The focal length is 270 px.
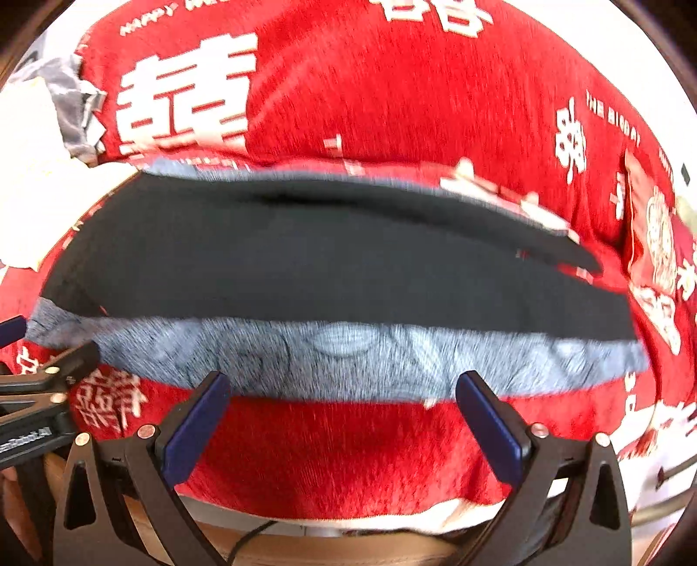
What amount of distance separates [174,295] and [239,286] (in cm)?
5.4

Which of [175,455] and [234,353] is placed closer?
[175,455]

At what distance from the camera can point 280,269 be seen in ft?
0.659

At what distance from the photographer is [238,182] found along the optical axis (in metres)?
0.250

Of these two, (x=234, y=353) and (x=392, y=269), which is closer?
(x=234, y=353)

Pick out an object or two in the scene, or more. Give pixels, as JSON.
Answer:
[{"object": "red cushion", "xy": [654, 235]}]

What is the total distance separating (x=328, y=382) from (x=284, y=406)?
0.108 feet

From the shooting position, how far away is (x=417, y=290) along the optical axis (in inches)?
7.86

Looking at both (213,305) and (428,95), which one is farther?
(428,95)

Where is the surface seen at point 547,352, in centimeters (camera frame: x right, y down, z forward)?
(18.2, 4.8, 18.3)

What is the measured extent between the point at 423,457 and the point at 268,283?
6.39 inches

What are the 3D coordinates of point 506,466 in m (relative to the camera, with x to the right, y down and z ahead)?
(0.052, 0.053, 0.060)

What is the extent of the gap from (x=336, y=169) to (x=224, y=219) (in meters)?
0.264

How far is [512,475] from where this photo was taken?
0.056m

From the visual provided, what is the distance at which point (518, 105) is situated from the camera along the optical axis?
34.6cm

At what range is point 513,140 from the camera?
15.49 inches

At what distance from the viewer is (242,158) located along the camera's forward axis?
0.479 meters

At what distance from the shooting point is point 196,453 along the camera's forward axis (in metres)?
0.072
